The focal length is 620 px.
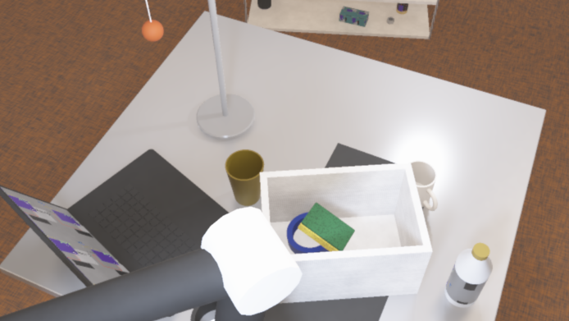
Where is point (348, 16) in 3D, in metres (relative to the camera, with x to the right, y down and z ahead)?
(0.292, -0.660, 2.849)

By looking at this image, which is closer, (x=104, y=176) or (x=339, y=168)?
(x=339, y=168)

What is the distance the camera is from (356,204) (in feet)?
4.32

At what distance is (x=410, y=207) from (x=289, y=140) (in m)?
0.40

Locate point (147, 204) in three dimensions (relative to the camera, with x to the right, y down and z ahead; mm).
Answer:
(-302, 96, 1372)

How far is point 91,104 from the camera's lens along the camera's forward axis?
2.60m

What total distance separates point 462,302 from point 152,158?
0.75 meters

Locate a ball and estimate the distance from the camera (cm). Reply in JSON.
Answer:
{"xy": [152, 30], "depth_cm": 122.6}

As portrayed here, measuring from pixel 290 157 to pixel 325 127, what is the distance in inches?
4.90

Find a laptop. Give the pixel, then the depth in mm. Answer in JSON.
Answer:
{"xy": [123, 220], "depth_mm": 1346}

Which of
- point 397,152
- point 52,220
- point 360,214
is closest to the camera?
point 52,220

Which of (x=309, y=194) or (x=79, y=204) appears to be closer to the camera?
(x=309, y=194)

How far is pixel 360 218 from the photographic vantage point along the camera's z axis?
4.441 feet

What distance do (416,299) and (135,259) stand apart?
0.58 meters

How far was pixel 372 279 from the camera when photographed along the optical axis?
3.888ft

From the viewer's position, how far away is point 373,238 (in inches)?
52.09

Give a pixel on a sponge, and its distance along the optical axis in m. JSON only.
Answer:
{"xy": [326, 228], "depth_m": 1.226}

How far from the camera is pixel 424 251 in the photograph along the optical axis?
1.11m

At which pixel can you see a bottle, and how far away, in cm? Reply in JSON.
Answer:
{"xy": [469, 276], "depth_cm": 113.7}

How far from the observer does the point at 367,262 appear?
112.8 cm

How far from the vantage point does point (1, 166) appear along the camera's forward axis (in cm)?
240.5
